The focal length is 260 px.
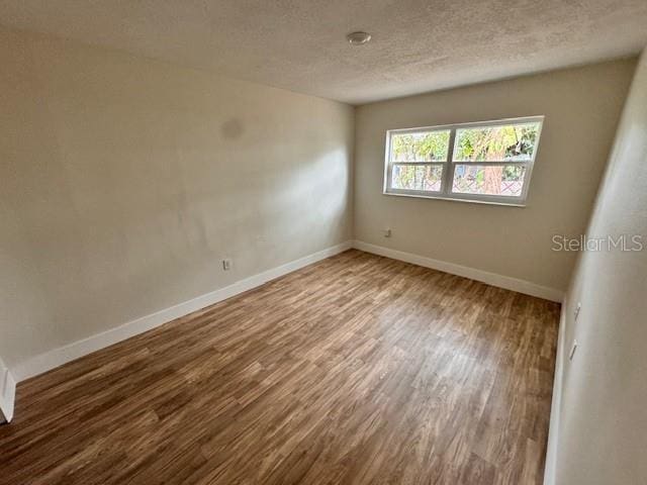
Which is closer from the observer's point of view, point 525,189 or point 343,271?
point 525,189

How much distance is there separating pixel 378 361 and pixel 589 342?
124 centimetres

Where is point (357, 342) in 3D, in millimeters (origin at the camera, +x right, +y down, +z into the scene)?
(290, 854, 2234)

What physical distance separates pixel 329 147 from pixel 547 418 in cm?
355

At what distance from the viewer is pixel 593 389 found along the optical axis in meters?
0.93

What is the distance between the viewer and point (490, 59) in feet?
7.11

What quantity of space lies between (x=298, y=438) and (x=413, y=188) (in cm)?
333

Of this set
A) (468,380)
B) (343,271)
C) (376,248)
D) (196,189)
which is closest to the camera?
(468,380)

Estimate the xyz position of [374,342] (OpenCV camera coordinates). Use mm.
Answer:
(437, 853, 2232)

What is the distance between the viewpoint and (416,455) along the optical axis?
4.48ft

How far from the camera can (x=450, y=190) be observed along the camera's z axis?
3.41 meters

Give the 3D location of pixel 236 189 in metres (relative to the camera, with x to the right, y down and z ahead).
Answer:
(-0.96, -0.58, 2.85)

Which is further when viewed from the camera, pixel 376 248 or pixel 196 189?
pixel 376 248

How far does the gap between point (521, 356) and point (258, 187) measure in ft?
9.71

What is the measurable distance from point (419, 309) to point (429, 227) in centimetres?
140

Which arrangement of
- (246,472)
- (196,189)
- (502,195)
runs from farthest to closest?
(502,195), (196,189), (246,472)

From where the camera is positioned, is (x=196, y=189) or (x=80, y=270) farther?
(x=196, y=189)

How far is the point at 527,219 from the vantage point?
9.36 feet

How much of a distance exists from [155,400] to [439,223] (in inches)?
138

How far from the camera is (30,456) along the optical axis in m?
1.39

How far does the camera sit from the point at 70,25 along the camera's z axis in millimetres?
1590

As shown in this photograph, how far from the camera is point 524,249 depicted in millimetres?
2922

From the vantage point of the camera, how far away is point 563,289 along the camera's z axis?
2.76 meters
